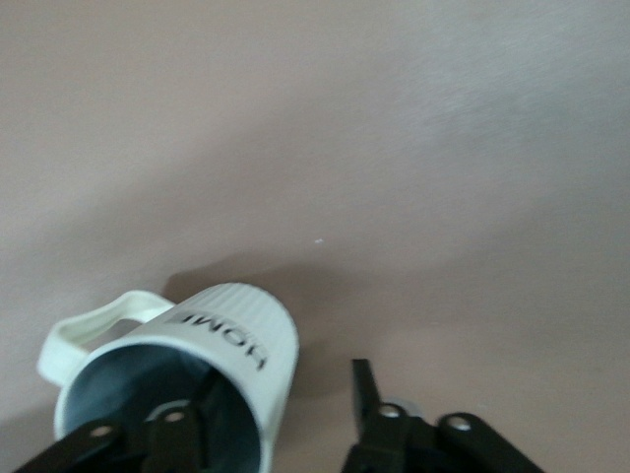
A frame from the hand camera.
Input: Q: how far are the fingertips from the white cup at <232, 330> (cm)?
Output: 3.3
